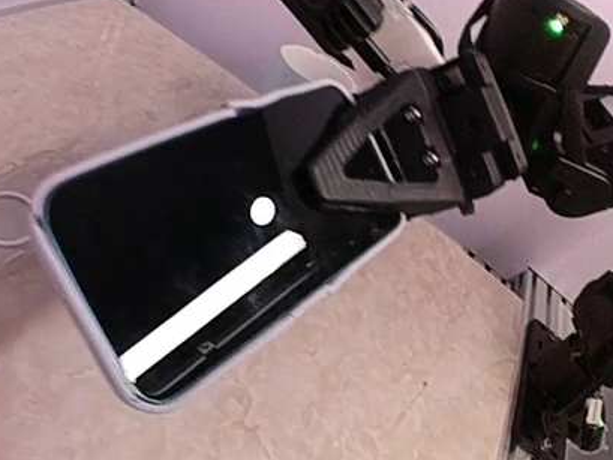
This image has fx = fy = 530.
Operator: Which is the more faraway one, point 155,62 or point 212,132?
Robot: Point 155,62.
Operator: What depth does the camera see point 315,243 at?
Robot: 192 mm.
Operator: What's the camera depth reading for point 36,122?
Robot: 432 mm.
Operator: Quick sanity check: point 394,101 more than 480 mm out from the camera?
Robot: No.
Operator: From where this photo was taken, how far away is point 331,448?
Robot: 356 mm.
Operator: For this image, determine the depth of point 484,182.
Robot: 229 mm.
